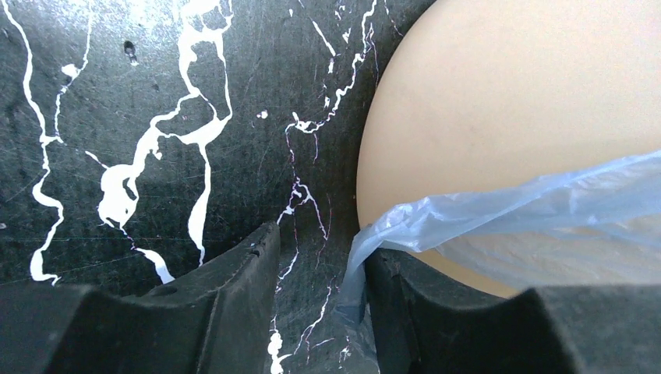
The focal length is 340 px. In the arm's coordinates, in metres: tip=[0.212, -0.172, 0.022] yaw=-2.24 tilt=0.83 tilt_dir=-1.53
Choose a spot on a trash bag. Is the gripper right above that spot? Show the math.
Trash bag: pixel (565, 229)
Where the gripper would land: (300, 219)
Error right in the image: about 0.045 m
Error up in the image: about 0.017 m, ignoring height (the point only appears below the landing spot because of the viewpoint)
Image right, in the arm's axes = (cos(yaw), sin(yaw)) = (cos(-2.24), sin(-2.24)) = (-0.620, -0.784)
Image up, in the arm's axes = (-sin(yaw), cos(yaw)) = (0.784, -0.620)
Move = error right * image right + error up * image up = 0.045 * (-0.620, -0.784) + 0.017 * (0.784, -0.620) = (-0.015, -0.046) m
Target = tip + move = (0.212, -0.172) + (-0.015, -0.046) = (0.197, -0.218) m
Length of the move = sqrt((-0.015)^2 + (-0.046)^2) = 0.048 m
Lined up (within 0.02 m)? 0.048 >= 0.02, so no
